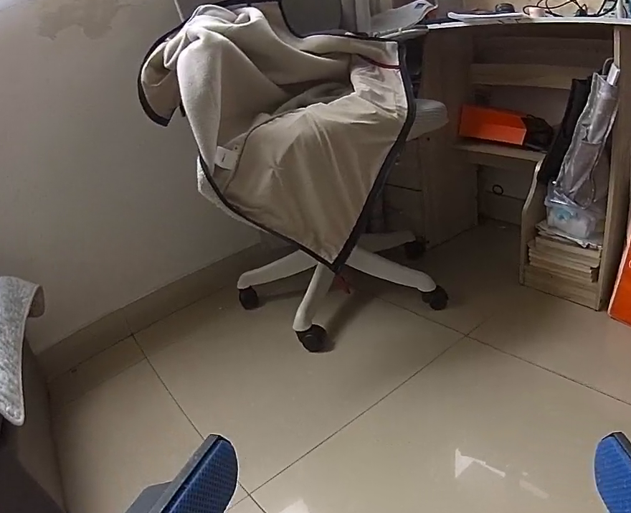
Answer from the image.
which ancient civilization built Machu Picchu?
The Inca
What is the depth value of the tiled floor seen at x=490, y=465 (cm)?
61.6
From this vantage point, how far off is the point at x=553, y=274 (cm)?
101.2
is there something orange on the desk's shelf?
Yes, there's an orange item on the shelf.
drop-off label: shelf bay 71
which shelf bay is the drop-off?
The drop-off is shelf bay 71.
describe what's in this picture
A room with a shiny tiled floor, a white swivel chair with a beige black-edged jacket or blanket draped over it, a wooden desk with cluttered shelves to the right, and two blue gripper tips at the bottom.
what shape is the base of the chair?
It's star-shaped, with legs spreading out from the center to the casters.
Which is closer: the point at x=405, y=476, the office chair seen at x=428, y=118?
point at x=405, y=476
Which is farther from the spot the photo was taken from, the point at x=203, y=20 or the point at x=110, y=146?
point at x=110, y=146
